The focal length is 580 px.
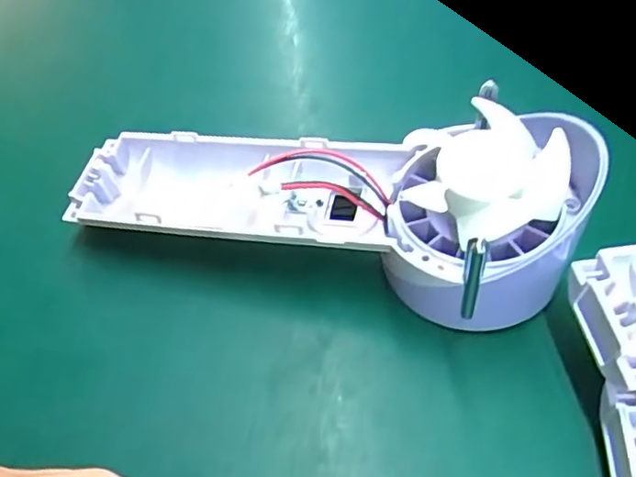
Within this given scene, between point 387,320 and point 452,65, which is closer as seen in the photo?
point 387,320

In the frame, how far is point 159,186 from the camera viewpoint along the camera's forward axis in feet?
0.81

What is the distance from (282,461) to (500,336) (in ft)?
0.27

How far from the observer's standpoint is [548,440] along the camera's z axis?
0.17 meters

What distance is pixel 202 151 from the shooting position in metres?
0.22

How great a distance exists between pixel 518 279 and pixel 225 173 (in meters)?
0.12

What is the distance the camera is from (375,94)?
0.851 feet

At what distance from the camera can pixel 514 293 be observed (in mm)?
173

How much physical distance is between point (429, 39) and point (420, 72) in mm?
29

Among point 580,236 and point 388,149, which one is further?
point 388,149

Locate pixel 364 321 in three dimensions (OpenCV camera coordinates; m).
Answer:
(0.016, 0.029, 0.204)

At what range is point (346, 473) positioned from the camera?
6.66 inches

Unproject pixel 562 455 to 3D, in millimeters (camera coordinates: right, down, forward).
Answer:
(71, 63, 169)

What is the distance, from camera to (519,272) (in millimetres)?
165

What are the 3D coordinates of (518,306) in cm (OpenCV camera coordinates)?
(6.2, 2.1, 17.9)

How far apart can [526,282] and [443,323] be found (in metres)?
0.03

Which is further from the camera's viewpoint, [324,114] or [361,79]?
[324,114]

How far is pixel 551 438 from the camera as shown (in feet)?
0.57

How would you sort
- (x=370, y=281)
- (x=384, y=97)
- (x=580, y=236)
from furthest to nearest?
1. (x=384, y=97)
2. (x=370, y=281)
3. (x=580, y=236)

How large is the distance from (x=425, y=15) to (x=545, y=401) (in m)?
0.13

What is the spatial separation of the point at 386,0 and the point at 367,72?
0.232 ft

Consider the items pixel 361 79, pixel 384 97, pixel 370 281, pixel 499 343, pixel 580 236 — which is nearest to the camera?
pixel 580 236

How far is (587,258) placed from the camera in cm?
17.7
